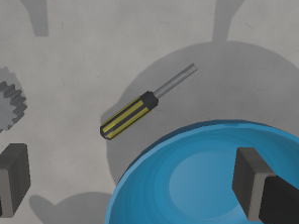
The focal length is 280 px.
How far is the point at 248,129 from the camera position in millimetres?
216

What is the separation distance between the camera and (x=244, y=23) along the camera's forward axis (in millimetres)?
213

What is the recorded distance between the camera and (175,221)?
0.27 meters

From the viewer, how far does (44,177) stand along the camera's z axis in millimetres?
258

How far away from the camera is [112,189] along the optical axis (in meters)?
0.26

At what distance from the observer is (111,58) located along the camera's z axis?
0.721 ft

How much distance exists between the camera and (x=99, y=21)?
209 mm
